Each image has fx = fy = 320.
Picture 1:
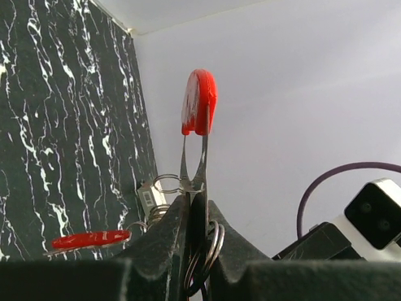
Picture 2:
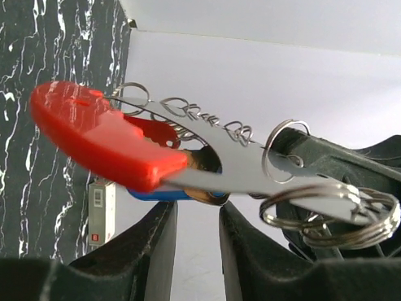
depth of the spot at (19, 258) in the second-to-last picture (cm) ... 33
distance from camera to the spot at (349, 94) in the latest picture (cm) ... 78
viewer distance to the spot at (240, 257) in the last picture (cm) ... 8
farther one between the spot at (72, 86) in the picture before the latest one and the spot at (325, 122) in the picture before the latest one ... spot at (325, 122) in the picture before the latest one
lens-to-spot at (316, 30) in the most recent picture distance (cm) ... 75
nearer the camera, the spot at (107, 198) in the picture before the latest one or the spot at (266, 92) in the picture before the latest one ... spot at (107, 198) in the picture before the latest one
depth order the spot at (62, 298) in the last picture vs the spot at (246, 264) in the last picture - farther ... spot at (246, 264) in the last picture
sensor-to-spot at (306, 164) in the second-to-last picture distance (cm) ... 76
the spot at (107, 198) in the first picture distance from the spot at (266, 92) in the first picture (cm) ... 47
